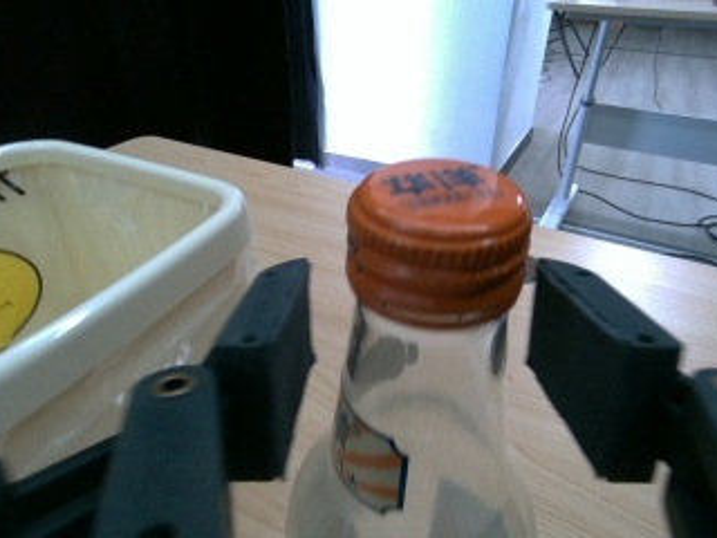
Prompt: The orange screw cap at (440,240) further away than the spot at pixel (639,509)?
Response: no

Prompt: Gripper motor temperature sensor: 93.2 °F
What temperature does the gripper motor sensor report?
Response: The gripper motor sensor reports 93.2 °F.

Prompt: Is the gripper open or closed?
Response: It is open.

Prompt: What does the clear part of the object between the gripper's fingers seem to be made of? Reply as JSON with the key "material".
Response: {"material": "glass"}

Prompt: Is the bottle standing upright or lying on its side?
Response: The bottle is standing upright.

